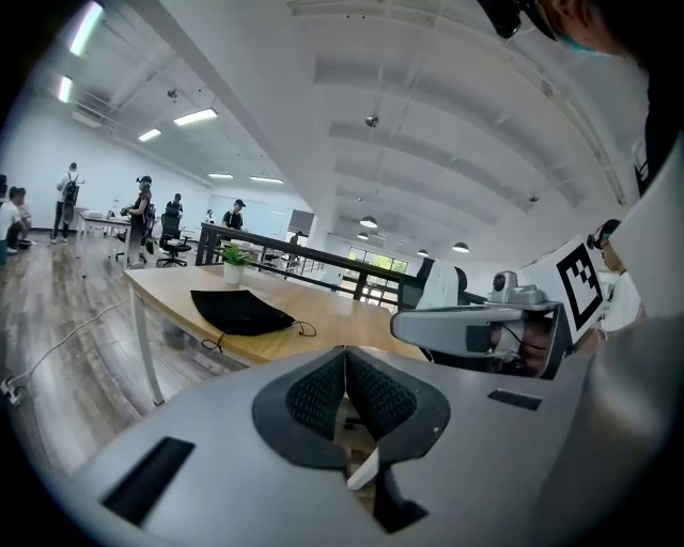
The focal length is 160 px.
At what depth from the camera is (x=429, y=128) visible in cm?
225.5

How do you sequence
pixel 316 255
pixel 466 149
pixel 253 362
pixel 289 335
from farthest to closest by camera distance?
pixel 466 149 → pixel 316 255 → pixel 289 335 → pixel 253 362

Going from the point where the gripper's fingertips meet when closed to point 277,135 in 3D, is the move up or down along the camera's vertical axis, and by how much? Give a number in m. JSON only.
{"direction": "up", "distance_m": 1.832}

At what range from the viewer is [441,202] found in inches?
167.33

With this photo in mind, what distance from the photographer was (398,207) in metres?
5.179

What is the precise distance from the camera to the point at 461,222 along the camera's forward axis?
4734 mm

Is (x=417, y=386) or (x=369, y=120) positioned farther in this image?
(x=369, y=120)

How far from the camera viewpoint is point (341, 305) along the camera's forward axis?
910mm

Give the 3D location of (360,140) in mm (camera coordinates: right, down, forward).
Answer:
(409, -2877, 3021)

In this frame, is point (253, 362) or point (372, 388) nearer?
point (372, 388)

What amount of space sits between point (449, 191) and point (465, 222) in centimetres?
165.3

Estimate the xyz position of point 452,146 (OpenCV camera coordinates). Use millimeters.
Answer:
(2247, -2503, 2428)

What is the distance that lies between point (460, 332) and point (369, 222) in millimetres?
4844

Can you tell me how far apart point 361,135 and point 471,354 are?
4.112m

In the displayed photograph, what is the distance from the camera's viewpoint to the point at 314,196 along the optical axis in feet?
13.762

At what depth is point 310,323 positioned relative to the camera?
0.570m

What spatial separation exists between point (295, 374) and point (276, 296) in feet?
2.418

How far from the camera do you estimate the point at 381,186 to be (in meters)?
4.435

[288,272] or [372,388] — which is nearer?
[372,388]

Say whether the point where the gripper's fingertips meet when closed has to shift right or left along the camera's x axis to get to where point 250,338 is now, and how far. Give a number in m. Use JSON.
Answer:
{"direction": "left", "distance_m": 0.248}

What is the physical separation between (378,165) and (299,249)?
3.777 metres

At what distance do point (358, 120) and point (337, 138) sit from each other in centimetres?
72.0

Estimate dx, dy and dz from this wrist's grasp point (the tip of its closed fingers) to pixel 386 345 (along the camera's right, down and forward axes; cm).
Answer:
(15.0, 22.2, 42.8)

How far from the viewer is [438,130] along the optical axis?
2209mm

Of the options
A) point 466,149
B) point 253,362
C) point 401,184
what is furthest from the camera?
point 401,184

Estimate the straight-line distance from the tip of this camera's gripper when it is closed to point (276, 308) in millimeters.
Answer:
572

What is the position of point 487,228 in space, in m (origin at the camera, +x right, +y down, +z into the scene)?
(5.106, -1.451, 4.436)
